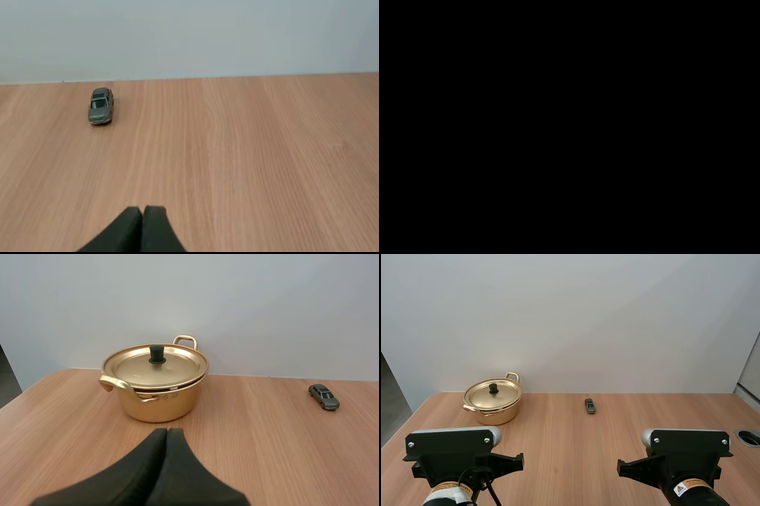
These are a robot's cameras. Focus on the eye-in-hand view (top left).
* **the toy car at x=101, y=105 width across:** 2.9 centimetres.
